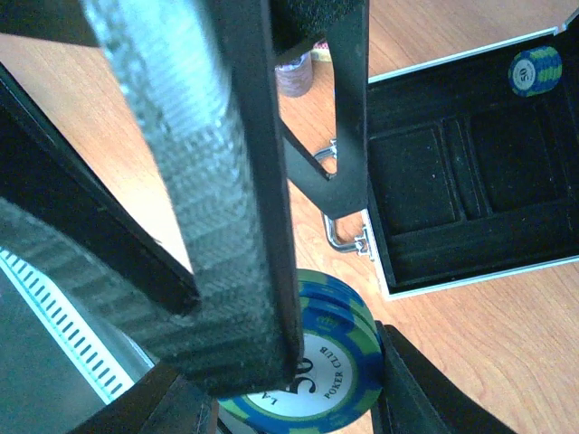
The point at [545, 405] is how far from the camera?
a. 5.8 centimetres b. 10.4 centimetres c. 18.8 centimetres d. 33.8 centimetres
d
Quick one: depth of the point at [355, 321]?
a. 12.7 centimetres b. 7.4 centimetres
b
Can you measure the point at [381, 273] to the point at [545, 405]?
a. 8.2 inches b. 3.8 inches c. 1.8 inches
a
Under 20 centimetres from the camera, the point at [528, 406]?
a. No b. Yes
a
